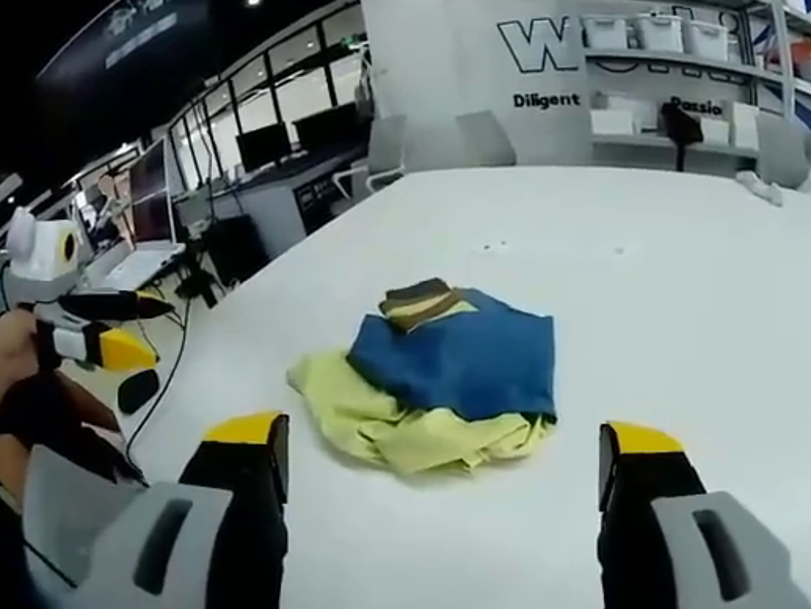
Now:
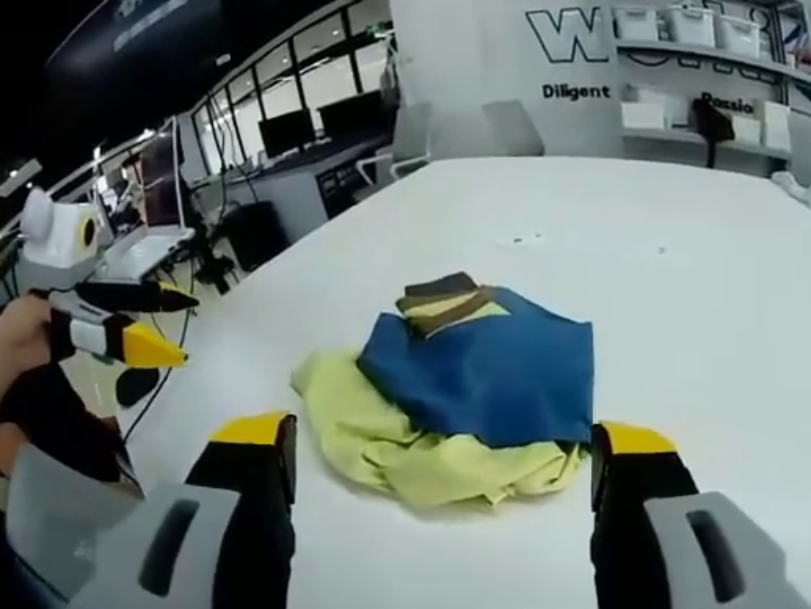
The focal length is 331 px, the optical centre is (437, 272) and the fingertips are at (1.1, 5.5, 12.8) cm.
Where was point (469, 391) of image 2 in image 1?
[446, 374]
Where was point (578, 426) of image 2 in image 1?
[540, 400]
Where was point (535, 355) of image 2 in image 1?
[502, 343]
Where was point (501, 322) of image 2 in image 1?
[471, 317]
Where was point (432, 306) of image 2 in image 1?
[410, 307]
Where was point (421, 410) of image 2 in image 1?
[405, 391]
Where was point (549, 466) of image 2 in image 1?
[516, 433]
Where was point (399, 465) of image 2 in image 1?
[389, 438]
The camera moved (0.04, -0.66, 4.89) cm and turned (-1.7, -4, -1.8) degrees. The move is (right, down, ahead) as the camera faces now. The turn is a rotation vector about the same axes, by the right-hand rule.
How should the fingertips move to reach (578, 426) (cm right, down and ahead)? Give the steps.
In image 1: (540, 400)
Lens distortion: too large to triangulate
Estimated depth ≈ 20.8 cm
Right of the camera ≈ 10.3 cm
Down from the camera ≈ 11.2 cm
Offset = (right, down, depth) - fingertips = (10.3, 11.2, 20.8) - (1.1, 5.5, 12.8) = (9.2, 5.7, 8.0) cm
Between the fingers? no
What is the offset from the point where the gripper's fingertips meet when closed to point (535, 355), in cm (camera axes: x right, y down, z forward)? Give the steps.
In image 1: (502, 343)
Lens distortion: too large to triangulate
Estimated depth ≈ 26.7 cm
Right of the camera ≈ 8.4 cm
Down from the camera ≈ 7.1 cm
Offset = (right, down, depth) - fingertips = (8.4, 7.1, 26.7) - (1.1, 5.5, 12.8) = (7.3, 1.6, 13.9) cm
Between the fingers? no
